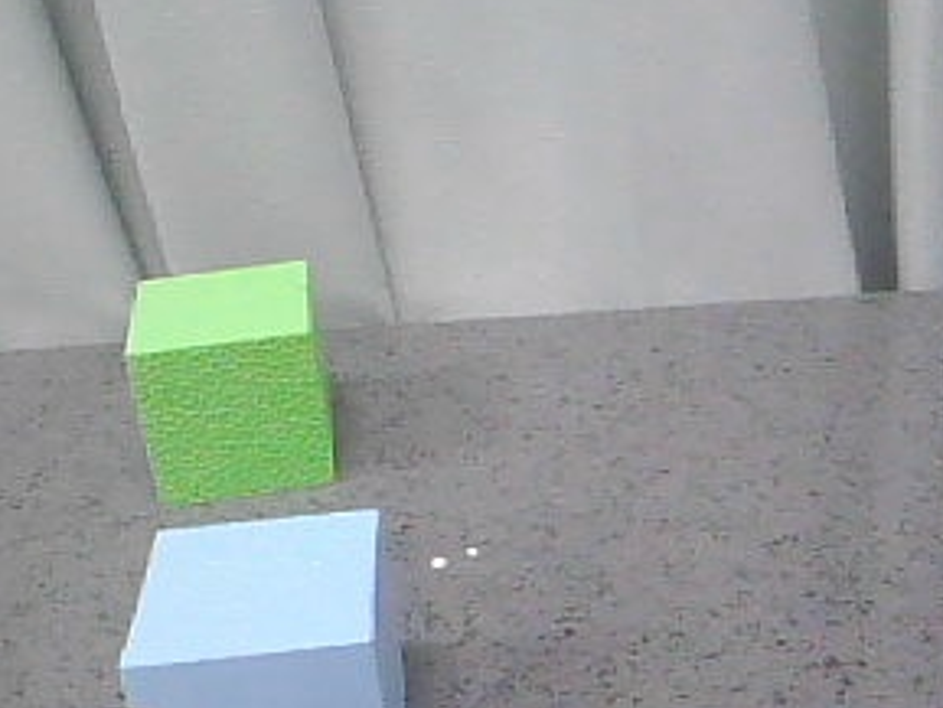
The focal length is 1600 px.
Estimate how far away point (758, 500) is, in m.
0.538
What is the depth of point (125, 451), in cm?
59.3
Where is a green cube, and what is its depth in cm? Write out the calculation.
Position in the image: (230, 370)
Endpoints: (212, 273), (246, 493)
Size in pixels = √((246 − 212)² + (493 − 273)²) = 223 px
Actual size ≈ 7.9 cm
Distance = focal length × actual size / size in pixels = 1600 × 7.9 / 223 = 56.7 cm
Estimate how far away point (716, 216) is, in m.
0.662
